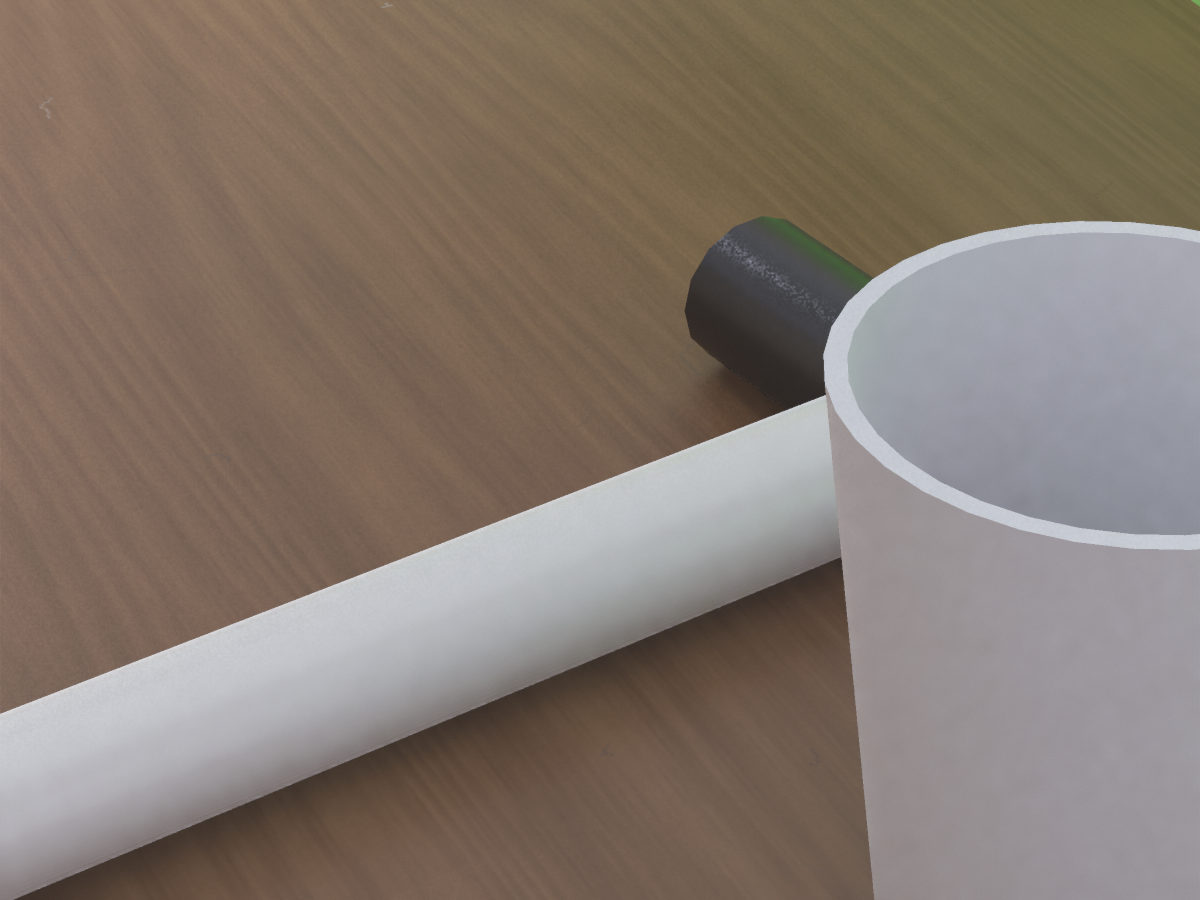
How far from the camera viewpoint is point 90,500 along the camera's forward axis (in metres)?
0.610

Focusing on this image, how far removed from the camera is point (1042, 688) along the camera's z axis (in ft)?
1.474

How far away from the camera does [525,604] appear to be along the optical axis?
0.550m

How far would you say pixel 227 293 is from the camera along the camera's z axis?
0.665 meters

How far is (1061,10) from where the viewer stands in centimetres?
76.1

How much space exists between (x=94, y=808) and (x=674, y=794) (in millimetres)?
87

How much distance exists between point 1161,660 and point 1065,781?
2.4 centimetres

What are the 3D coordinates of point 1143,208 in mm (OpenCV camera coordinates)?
(102, -45, 693)

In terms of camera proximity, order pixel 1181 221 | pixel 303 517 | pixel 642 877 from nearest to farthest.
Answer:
pixel 642 877
pixel 303 517
pixel 1181 221

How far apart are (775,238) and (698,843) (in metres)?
0.133

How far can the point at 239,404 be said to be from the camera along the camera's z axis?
0.634 metres

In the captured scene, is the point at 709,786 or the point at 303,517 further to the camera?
the point at 303,517

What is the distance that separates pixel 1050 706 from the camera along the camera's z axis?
0.451 meters

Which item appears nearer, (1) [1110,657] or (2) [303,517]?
(1) [1110,657]

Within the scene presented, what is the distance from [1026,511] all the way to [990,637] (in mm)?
65

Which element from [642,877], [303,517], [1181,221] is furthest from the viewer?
[1181,221]

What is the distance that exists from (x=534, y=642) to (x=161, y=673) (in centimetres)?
5.8

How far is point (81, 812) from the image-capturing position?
1.688 ft

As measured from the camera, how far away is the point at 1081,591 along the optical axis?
0.438 meters

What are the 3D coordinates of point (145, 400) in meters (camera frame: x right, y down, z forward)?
(-0.078, -0.008, 0.635)

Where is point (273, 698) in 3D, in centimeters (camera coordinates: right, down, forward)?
(-4.7, 3.6, 53.0)
